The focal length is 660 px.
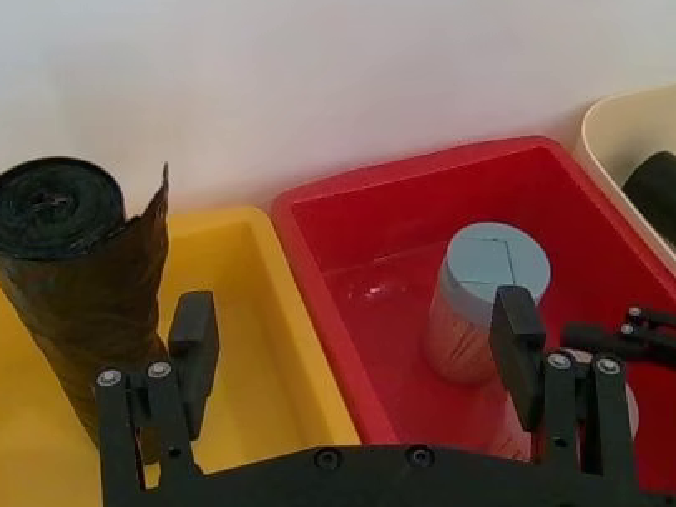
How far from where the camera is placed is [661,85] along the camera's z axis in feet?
1.445

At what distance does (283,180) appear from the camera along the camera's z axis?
368 millimetres

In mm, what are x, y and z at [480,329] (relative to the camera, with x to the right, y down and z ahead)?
(69, 37, 318)

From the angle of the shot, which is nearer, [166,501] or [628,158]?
[166,501]

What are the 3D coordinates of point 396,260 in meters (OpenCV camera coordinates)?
(0.038, 0.004, 0.424)

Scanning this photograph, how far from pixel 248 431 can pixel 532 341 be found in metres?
0.219

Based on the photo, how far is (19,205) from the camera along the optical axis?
0.209 m

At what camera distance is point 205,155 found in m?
0.332

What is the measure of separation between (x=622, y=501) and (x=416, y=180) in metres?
0.289

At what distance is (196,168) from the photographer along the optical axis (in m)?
0.335

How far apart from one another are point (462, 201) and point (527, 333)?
259 mm

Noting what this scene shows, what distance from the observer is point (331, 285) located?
1.328 feet

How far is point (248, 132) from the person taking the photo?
33.2 centimetres

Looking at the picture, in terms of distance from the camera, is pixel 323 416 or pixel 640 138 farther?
pixel 640 138

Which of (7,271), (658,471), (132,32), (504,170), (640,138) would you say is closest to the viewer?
(7,271)

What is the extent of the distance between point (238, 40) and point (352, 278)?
171mm

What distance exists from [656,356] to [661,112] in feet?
0.817

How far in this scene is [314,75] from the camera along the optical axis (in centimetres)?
32.3

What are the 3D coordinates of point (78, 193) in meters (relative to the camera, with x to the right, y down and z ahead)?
(-0.084, -0.020, 0.213)

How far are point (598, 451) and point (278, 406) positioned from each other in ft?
0.788

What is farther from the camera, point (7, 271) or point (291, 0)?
point (291, 0)

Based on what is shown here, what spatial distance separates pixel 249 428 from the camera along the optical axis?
347 millimetres

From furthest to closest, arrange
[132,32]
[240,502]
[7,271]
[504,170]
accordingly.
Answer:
[504,170] > [132,32] > [7,271] > [240,502]
